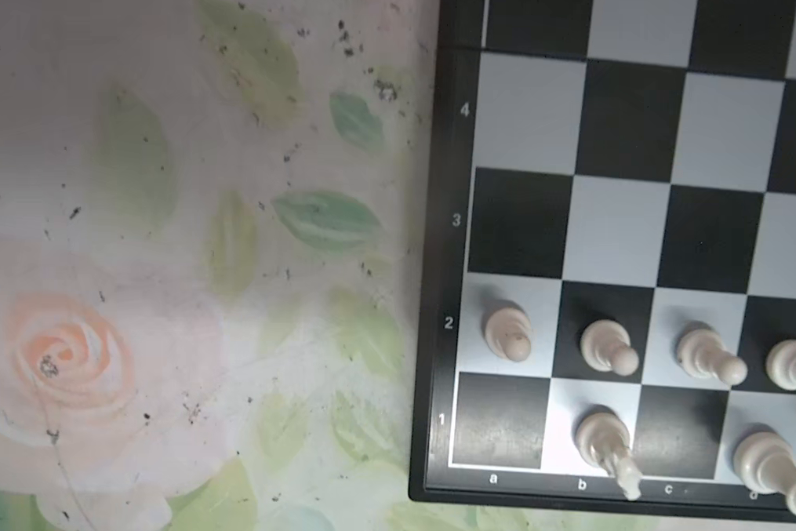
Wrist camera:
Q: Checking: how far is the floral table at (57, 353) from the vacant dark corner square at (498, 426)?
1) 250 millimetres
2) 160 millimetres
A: 2
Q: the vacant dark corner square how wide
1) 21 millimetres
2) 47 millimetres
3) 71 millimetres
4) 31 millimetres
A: 4
